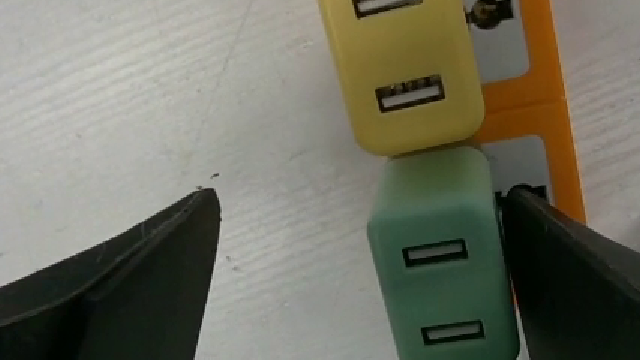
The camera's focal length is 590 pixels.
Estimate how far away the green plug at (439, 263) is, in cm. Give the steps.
Actual size: about 2.4 cm
Endpoints: (377, 272), (503, 255)
Size in pixels = sqrt((503 - 377)^2 + (272 - 255)^2) = 127 px
Depth = focal length * actual size / size in pixels = 590 * 2.4 / 127 = 11.1 cm
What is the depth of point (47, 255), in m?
0.221
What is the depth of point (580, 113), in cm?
17.9
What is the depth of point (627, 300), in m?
0.079
